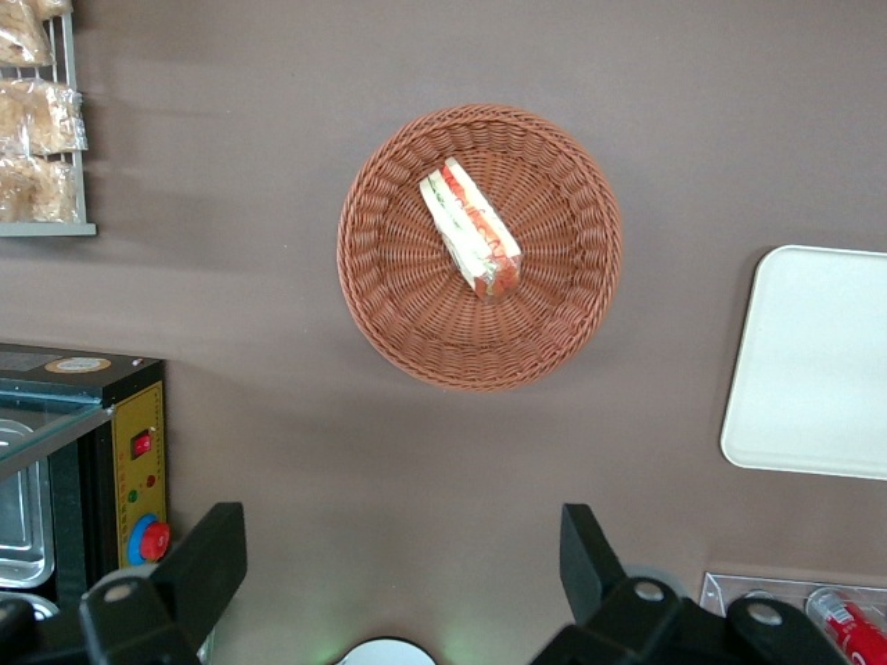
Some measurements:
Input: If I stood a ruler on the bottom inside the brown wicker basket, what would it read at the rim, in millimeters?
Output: 45 mm
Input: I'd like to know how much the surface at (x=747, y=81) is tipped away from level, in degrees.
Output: 0°
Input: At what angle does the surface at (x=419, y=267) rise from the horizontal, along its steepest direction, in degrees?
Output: 1°
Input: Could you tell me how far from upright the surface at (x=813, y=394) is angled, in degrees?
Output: 90°
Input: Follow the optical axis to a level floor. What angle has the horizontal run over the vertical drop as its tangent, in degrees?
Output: 12°
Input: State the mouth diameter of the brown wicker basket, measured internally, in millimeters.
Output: 273 mm
